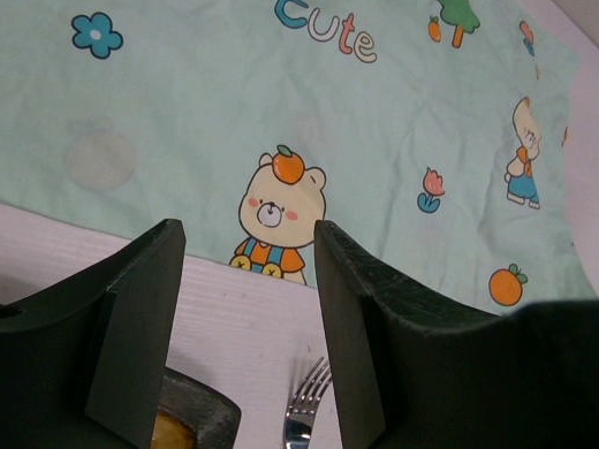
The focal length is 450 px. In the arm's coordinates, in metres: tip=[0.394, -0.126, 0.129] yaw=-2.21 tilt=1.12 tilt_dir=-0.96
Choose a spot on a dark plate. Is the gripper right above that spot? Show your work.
Dark plate: pixel (189, 402)
Spot straight below the gripper: (138, 233)
Gap right in the image ≈ 0.022 m
Gap up in the image ≈ -0.087 m
Image right, in the arm's axes = (cos(yaw), sin(yaw)) = (cos(-2.21), sin(-2.21)) = (-0.597, -0.803)
Image up, in the arm's axes = (-sin(yaw), cos(yaw)) = (0.803, -0.597)
Move = gap right × image right + gap up × image up = 0.022 × (-0.597, -0.803) + (-0.087) × (0.803, -0.597) = (-0.083, 0.034) m
New position = tip + move = (0.394, -0.126) + (-0.083, 0.034) = (0.311, -0.092) m
Distance to move = √((-0.083)² + 0.034²) = 0.090 m
Lined up (within 0.02 m)? 0.090 ≥ 0.02, so no
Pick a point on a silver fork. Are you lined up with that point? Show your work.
Silver fork: pixel (304, 402)
Spot straight below the gripper: (138, 233)
Gap right in the image ≈ 0.115 m
Gap up in the image ≈ -0.111 m
Image right, in the arm's axes = (cos(yaw), sin(yaw)) = (cos(-2.21), sin(-2.21)) = (-0.597, -0.803)
Image up, in the arm's axes = (-sin(yaw), cos(yaw)) = (0.803, -0.597)
Move = gap right × image right + gap up × image up = 0.115 × (-0.597, -0.803) + (-0.111) × (0.803, -0.597) = (-0.158, -0.026) m
New position = tip + move = (0.394, -0.126) + (-0.158, -0.026) = (0.236, -0.152) m
Distance to move = √((-0.158)² + (-0.026)²) = 0.160 m
Lined up (within 0.02 m)? 0.160 ≥ 0.02, so no
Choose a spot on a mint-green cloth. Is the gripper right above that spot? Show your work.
Mint-green cloth: pixel (146, 60)
Spot straight below the gripper: (138, 233)
Gap right in the image ≈ 0.000 m
Gap up in the image ≈ 0.097 m
Image right, in the arm's axes = (cos(yaw), sin(yaw)) = (cos(-2.21), sin(-2.21)) = (-0.597, -0.803)
Image up, in the arm's axes = (-sin(yaw), cos(yaw)) = (0.803, -0.597)
Move = gap right × image right + gap up × image up = 0.000 × (-0.597, -0.803) + 0.097 × (0.803, -0.597) = (0.078, -0.058) m
New position = tip + move = (0.394, -0.126) + (0.078, -0.058) = (0.472, -0.184) m
Distance to move = √(0.078² + (-0.058)²) = 0.097 m
Lined up (within 0.02 m)? 0.097 ≥ 0.02, so no
